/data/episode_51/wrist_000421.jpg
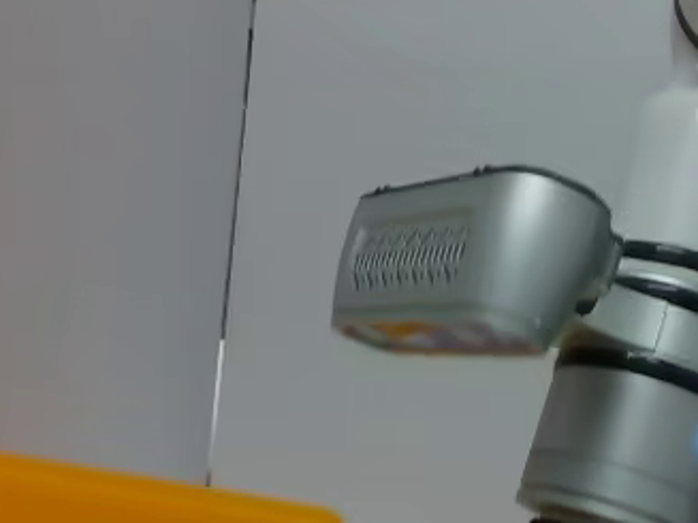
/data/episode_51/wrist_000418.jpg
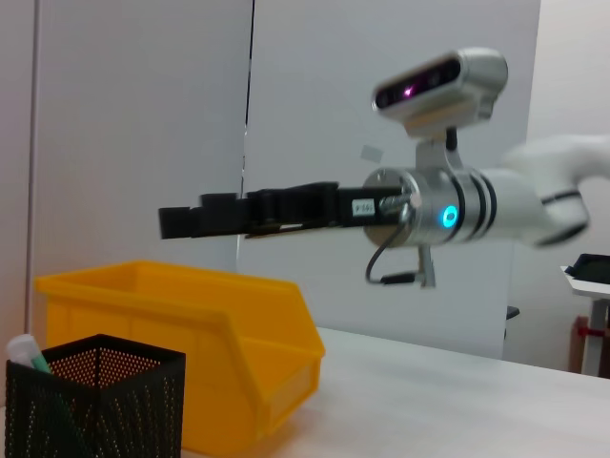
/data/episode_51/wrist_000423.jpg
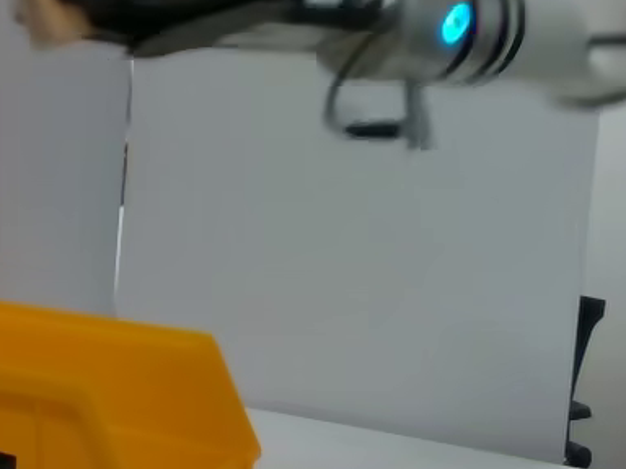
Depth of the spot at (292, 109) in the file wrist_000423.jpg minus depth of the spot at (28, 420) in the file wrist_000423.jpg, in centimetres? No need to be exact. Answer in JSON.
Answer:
{"answer_cm": 43}
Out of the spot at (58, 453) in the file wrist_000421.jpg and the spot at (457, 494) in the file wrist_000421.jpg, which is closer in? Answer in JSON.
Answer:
{"answer": "spot at (58, 453) in the file wrist_000421.jpg"}
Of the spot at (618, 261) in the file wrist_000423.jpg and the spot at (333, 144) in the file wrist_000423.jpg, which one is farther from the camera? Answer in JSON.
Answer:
{"answer": "spot at (618, 261) in the file wrist_000423.jpg"}
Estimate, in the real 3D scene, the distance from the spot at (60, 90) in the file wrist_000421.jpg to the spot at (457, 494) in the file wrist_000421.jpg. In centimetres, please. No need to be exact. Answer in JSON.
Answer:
{"answer_cm": 36}
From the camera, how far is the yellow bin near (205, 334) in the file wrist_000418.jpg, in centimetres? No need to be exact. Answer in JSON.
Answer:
{"answer_cm": 44}
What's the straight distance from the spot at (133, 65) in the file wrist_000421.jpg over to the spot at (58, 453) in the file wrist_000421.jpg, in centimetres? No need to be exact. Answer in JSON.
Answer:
{"answer_cm": 23}
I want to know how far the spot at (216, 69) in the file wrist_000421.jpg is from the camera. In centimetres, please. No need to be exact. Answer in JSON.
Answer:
{"answer_cm": 88}
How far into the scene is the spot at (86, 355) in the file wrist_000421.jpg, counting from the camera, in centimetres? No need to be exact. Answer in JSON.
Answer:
{"answer_cm": 76}
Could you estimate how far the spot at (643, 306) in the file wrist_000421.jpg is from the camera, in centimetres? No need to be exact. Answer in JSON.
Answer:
{"answer_cm": 41}
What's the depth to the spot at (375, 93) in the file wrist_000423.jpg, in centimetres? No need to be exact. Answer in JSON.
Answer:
{"answer_cm": 85}
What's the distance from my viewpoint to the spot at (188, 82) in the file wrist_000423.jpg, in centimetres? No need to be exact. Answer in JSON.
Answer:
{"answer_cm": 89}
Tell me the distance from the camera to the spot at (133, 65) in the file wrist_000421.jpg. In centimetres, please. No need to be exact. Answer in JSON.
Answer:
{"answer_cm": 79}
